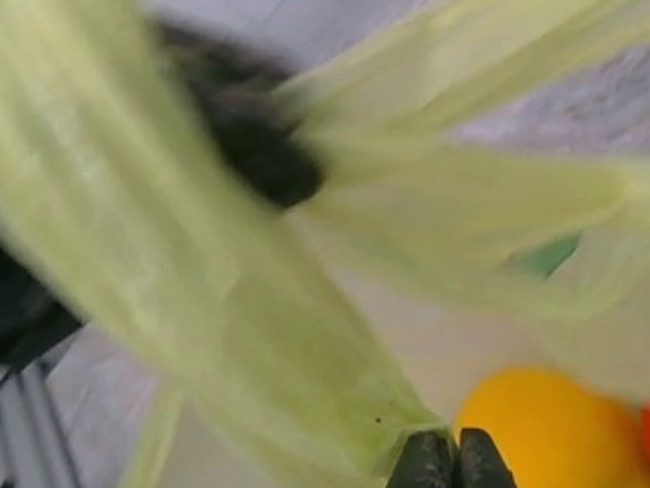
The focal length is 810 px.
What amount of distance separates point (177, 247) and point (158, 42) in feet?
0.07

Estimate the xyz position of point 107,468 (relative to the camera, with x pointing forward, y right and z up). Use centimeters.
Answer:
(55.1, -13.8, -14.4)

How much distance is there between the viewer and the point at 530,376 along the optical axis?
29.8 cm

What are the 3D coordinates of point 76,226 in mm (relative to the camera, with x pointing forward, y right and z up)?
(85, -25, 2)

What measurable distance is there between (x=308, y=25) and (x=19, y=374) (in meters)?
0.39

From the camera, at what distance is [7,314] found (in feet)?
0.40

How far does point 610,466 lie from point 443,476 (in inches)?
7.92

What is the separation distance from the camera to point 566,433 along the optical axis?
0.27 m

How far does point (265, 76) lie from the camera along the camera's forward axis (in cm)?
9.0

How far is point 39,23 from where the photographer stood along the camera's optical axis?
0.269 feet

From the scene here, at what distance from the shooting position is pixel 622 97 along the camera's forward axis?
400 millimetres

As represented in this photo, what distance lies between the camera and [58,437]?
61.2cm

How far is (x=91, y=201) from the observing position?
8.5cm

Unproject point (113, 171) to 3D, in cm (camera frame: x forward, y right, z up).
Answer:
(8.4, -2.1, 0.7)

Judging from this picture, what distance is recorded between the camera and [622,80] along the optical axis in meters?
0.41
